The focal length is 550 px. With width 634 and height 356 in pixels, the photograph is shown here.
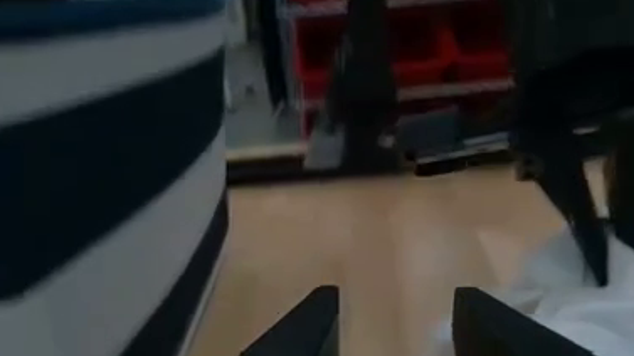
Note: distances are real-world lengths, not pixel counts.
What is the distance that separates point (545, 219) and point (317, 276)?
9.54 inches

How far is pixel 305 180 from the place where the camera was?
729 mm

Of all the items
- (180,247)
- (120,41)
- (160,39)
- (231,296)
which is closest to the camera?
(120,41)

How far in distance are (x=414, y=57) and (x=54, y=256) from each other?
2000 millimetres

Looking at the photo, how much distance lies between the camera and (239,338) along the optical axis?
41.8 cm

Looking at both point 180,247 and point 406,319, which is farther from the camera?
point 406,319

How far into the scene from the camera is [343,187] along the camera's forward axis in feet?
2.249

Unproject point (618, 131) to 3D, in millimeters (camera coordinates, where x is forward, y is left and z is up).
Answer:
(246, -140, 22)

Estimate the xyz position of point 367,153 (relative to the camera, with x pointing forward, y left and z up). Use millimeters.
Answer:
(732, -68, 32)

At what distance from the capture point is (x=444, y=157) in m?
0.289

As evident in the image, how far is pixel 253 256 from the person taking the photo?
545 millimetres

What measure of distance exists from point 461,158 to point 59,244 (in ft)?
0.652

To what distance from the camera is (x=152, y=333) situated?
32.2cm

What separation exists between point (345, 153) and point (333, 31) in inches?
57.51

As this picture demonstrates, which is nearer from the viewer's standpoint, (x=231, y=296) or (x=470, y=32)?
(x=231, y=296)

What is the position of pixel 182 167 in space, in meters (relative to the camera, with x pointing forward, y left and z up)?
(0.343, 0.082, 0.006)

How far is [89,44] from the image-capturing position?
0.227 metres

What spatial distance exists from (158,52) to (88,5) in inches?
2.04

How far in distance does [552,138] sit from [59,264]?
0.744 ft

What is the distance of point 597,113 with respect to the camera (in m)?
0.249

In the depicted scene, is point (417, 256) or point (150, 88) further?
point (417, 256)

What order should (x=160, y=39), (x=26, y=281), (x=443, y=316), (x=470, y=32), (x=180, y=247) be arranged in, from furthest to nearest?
(x=470, y=32), (x=443, y=316), (x=180, y=247), (x=160, y=39), (x=26, y=281)

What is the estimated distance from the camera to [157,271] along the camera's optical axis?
0.321 metres
